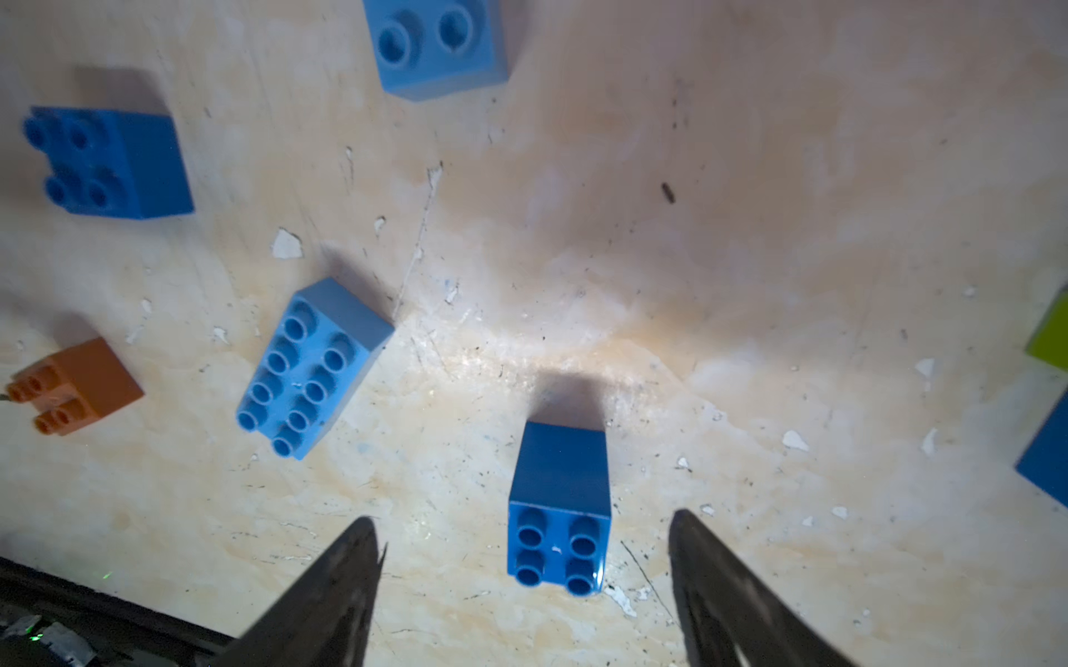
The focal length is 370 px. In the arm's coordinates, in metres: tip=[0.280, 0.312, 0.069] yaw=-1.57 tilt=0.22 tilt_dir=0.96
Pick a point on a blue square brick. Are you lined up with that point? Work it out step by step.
Blue square brick: pixel (558, 508)
Spot straight below the gripper: (550, 411)
Error right in the image ≈ 0.008 m
Error up in the image ≈ -0.009 m
Image right, in the arm's axes = (cos(yaw), sin(yaw)) = (cos(-1.57), sin(-1.57)) = (0.001, -1.000)
Image up, in the arm's axes = (-sin(yaw), cos(yaw)) = (1.000, 0.001)
Move = error right · image right + error up · image up = 0.008 · (0.001, -1.000) + (-0.009) · (1.000, 0.001) = (-0.009, -0.008) m
Goal = tip + move = (0.280, 0.312) + (-0.009, -0.008) = (0.271, 0.304) m
Distance to move = √((-0.009)² + (-0.008)²) = 0.012 m
Lined up (within 0.02 m)? 0.012 < 0.02, so yes
